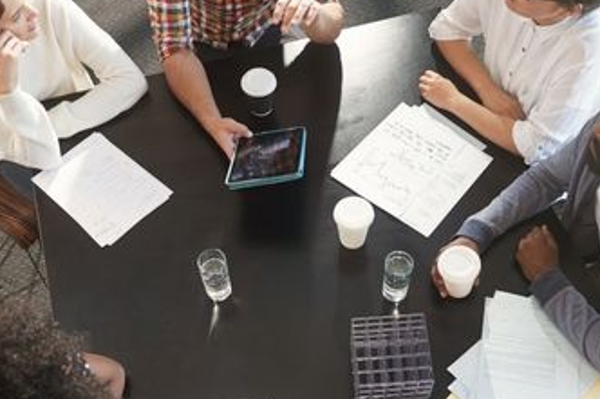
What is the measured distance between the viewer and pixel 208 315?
61.1 inches

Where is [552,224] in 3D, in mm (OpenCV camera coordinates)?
(584, 59, 1636)

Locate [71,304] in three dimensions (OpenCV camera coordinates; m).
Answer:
(-0.50, 0.23, 1.58)

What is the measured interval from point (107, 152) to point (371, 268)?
0.75 m

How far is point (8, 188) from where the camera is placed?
209 cm

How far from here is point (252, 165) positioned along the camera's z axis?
1.72 meters

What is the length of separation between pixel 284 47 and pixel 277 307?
0.81 metres

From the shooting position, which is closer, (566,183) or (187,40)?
(566,183)

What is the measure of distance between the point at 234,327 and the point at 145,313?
0.66 ft

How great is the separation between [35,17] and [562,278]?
1462mm

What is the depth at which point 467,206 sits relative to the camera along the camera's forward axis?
1685mm

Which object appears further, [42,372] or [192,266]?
[192,266]

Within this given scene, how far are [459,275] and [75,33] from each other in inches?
50.3

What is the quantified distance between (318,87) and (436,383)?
2.85 feet

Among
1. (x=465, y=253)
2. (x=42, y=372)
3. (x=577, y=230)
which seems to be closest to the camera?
(x=42, y=372)

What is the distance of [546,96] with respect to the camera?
1.81 meters

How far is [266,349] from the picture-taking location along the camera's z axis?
1.49 m

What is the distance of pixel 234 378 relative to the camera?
1.46 meters

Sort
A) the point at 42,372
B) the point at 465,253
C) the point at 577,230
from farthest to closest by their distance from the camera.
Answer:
the point at 577,230
the point at 465,253
the point at 42,372

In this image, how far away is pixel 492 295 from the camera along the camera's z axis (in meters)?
1.54

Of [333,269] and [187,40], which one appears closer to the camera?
[333,269]

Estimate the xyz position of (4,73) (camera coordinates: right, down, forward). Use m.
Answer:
(-0.74, -0.31, 1.83)

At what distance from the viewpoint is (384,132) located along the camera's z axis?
1817 millimetres
